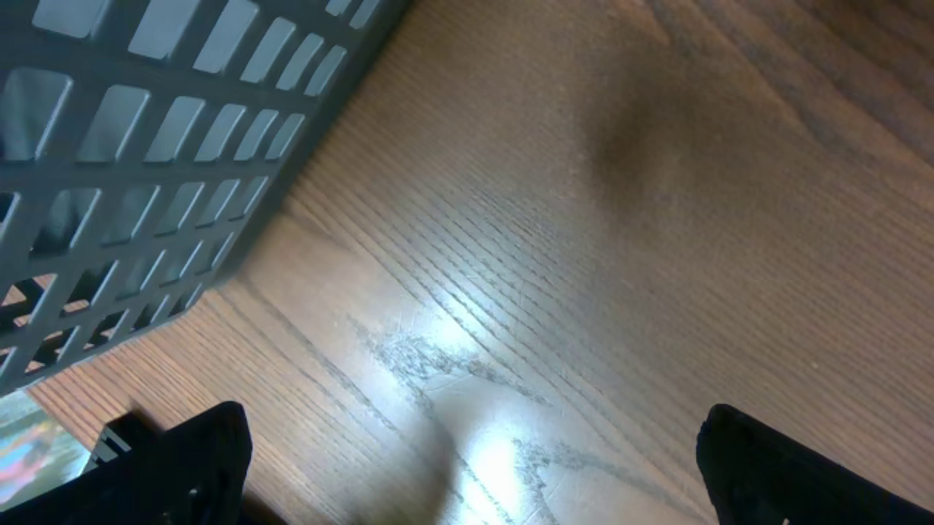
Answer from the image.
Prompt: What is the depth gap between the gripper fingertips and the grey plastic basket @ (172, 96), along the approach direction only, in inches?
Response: 3.2 in

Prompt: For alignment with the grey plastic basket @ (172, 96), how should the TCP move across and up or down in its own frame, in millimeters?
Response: left 91 mm, up 55 mm

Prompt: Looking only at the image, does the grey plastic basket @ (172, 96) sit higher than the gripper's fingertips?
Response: yes

